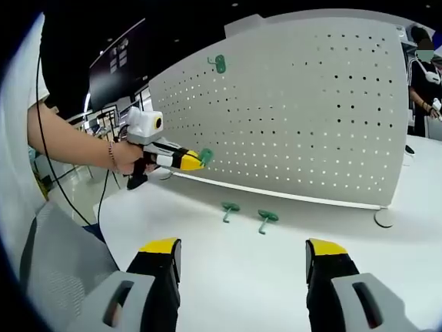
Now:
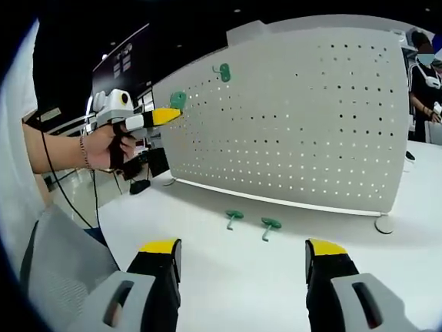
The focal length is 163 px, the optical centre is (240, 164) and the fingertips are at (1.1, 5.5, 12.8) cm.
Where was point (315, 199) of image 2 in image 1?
[313, 191]
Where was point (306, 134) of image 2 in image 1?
[303, 124]
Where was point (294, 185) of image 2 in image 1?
[291, 176]
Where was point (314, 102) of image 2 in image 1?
[310, 92]
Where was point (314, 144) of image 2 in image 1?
[311, 134]
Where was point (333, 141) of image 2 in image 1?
[331, 131]
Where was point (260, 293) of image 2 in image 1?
[256, 287]
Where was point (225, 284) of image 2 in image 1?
[222, 279]
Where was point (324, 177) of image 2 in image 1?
[322, 168]
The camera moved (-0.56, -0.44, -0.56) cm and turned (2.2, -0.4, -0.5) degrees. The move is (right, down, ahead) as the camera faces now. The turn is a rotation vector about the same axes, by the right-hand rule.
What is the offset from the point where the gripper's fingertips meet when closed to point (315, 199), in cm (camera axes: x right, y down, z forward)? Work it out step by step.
In image 1: (313, 191)
Lens distortion: small
Corrected for the turn = (313, 191) rotated by (-2.2, 0.4, 0.5) degrees = (315, 198)
Shift in y = 198 - 199 = -1 px, too small to triangulate
Estimated depth ≈ 32.6 cm
Right of the camera ≈ 16.5 cm
Down from the camera ≈ 7.7 cm
From the fingertips = (right, down, depth) - fingertips = (16.5, 7.7, 32.6) - (1.1, 5.5, 12.8) = (15.4, 2.2, 19.8) cm
Would closing now pinch that exact spot? no
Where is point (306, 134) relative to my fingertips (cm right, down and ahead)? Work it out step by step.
In image 1: (303, 124)
Lens distortion: small
Corrected for the turn = (303, 124) rotated by (-2.2, 0.4, 0.5) degrees = (304, 131)
Shift in y = 131 - 134 = -3 px, too small to triangulate
Estimated depth ≈ 28.8 cm
Right of the camera ≈ 12.5 cm
Down from the camera ≈ -5.7 cm
From the fingertips = (right, down, depth) - fingertips = (12.5, -5.7, 28.8) - (1.1, 5.5, 12.8) = (11.4, -11.2, 16.0) cm
Would closing now pinch that exact spot? no
